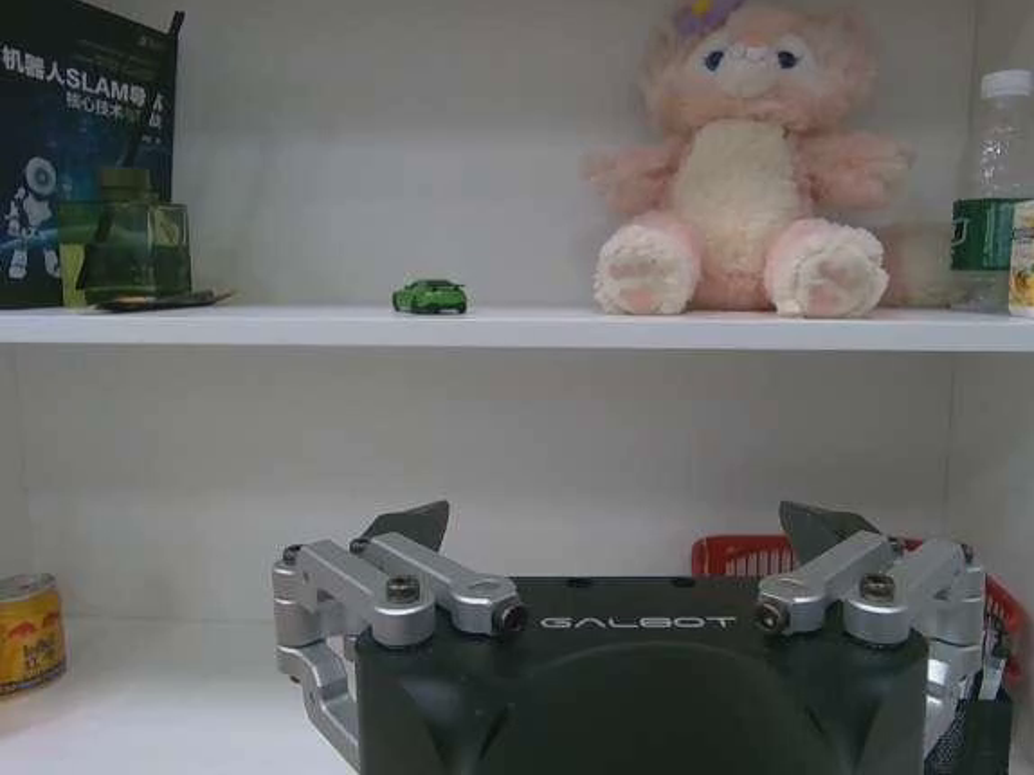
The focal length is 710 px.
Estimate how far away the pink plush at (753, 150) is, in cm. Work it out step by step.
True size ≈ 20.9 cm
Endpoints: (635, 148), (907, 153)
Size in pixels = √((907 − 635)² + (153 − 148)²) = 272 px
Depth = focal length × true size ÷ size in pixels = 710 × 20.9 ÷ 272 = 54.6 cm
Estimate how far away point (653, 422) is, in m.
0.704
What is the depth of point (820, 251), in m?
0.457
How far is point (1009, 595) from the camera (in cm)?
56.7
